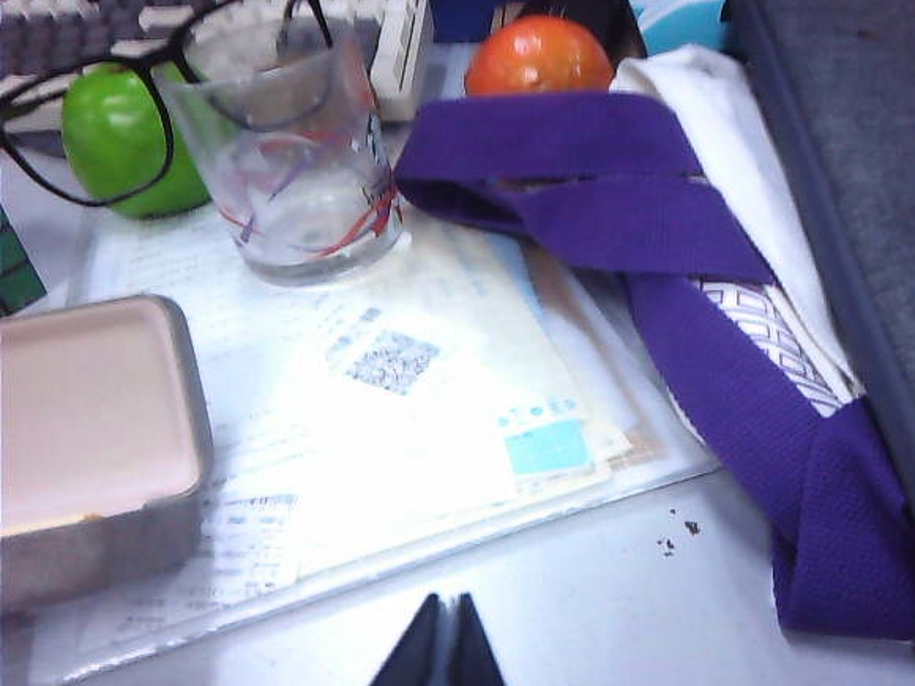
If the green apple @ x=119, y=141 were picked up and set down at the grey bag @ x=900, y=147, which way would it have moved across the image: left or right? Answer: right
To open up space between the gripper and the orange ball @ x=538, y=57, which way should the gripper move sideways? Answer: left
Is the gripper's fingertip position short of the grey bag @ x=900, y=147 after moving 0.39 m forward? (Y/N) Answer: N
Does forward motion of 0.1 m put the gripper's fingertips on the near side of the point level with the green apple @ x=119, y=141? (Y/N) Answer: Y
